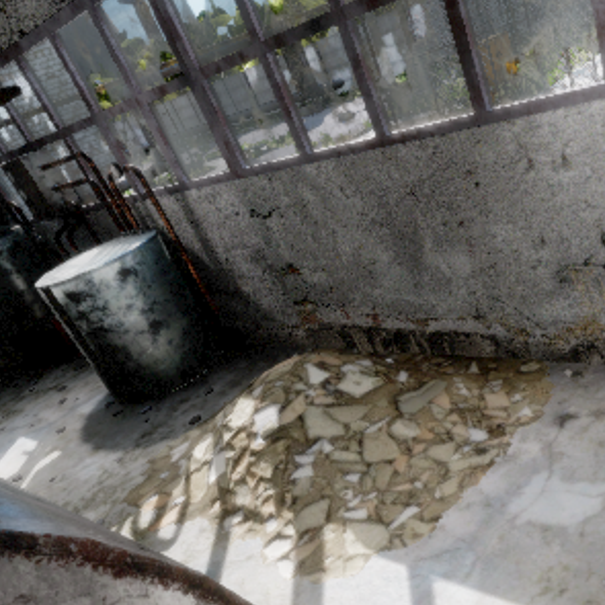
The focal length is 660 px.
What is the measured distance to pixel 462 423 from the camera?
6.60 m

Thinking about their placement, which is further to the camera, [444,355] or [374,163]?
[444,355]

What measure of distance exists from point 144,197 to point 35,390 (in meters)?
5.24

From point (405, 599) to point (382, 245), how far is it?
4480mm

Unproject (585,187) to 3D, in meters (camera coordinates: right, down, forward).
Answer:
(2.56, -1.03, 5.86)

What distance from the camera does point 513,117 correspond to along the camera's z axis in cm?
614

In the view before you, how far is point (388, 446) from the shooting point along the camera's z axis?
656cm

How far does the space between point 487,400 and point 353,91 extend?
44.2 m

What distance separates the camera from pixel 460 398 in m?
6.94

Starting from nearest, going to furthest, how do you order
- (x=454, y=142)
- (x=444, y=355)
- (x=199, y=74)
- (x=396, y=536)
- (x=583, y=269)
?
(x=396, y=536), (x=583, y=269), (x=454, y=142), (x=444, y=355), (x=199, y=74)

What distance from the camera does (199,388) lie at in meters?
10.8

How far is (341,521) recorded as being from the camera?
5.89 metres

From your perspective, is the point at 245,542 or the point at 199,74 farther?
the point at 199,74

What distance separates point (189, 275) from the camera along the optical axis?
467 inches

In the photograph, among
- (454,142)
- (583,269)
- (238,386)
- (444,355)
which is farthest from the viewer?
(238,386)

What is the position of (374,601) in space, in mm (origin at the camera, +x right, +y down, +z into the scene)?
(556, 2398, 4929)

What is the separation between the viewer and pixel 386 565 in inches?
207

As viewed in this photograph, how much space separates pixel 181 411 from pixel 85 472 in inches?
61.1

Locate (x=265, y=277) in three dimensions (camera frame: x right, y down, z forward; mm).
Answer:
(-458, -283, 10286)

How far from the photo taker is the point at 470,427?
653 centimetres

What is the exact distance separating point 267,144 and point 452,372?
3162cm

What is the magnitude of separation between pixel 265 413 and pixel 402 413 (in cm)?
149

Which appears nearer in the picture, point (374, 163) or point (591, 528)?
point (591, 528)
